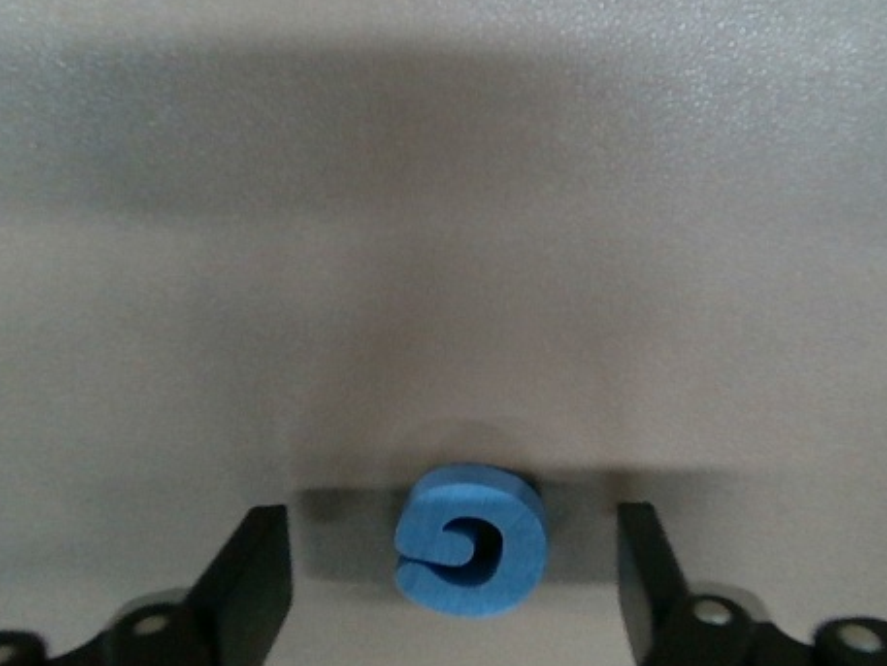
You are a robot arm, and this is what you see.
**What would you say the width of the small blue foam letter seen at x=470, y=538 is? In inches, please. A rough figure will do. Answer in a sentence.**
The estimated width of the small blue foam letter seen at x=470, y=538 is 1 in.

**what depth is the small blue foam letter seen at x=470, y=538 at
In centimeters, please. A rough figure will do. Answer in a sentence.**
Seen from the camera, the small blue foam letter seen at x=470, y=538 lies at a depth of 14 cm.

